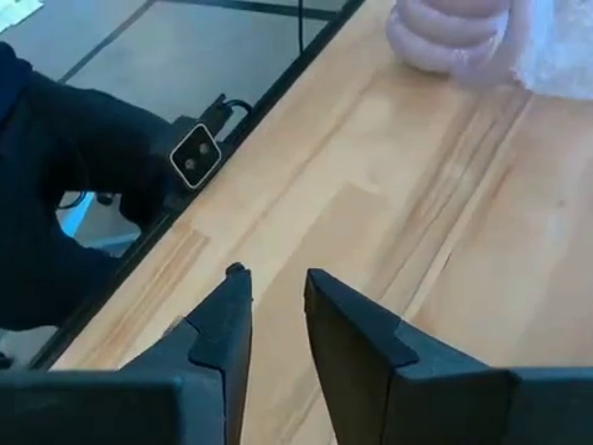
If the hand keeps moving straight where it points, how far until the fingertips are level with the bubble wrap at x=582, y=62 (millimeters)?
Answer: 236 mm
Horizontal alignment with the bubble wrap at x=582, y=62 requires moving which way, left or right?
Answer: right
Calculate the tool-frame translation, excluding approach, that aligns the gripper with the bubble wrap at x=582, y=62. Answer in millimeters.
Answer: right 245 mm, then up 65 mm
